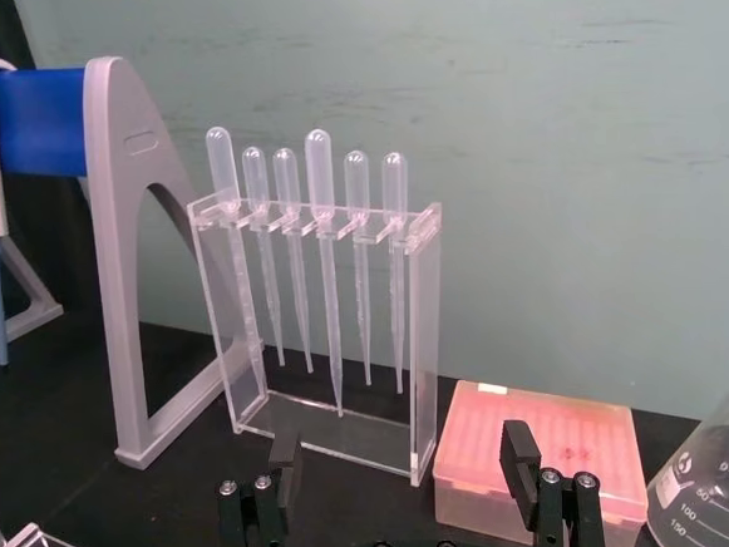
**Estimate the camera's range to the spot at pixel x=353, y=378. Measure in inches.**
17.6

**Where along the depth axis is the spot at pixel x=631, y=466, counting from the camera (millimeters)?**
278

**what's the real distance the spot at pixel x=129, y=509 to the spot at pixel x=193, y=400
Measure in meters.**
0.099

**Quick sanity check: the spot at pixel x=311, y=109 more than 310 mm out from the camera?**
Yes.

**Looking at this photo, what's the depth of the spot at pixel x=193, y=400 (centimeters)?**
41.2

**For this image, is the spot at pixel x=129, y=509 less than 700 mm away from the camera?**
Yes.

